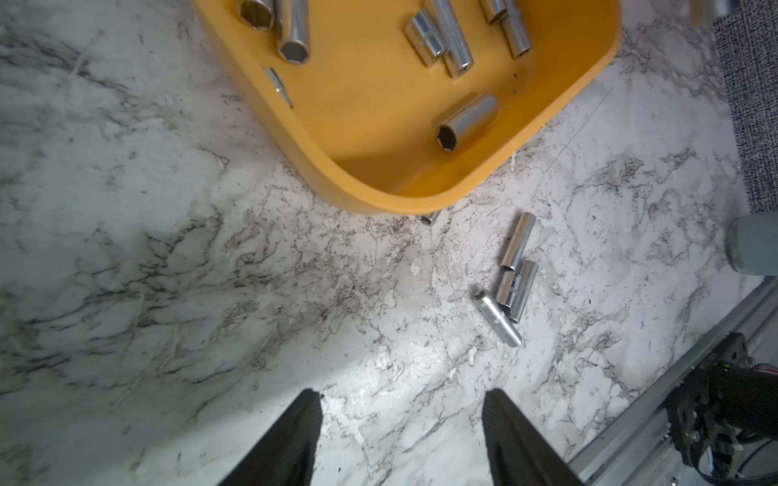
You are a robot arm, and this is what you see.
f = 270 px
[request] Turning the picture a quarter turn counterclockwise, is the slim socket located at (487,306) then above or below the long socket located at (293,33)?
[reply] Above
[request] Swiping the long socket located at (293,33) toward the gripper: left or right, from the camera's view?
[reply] Right
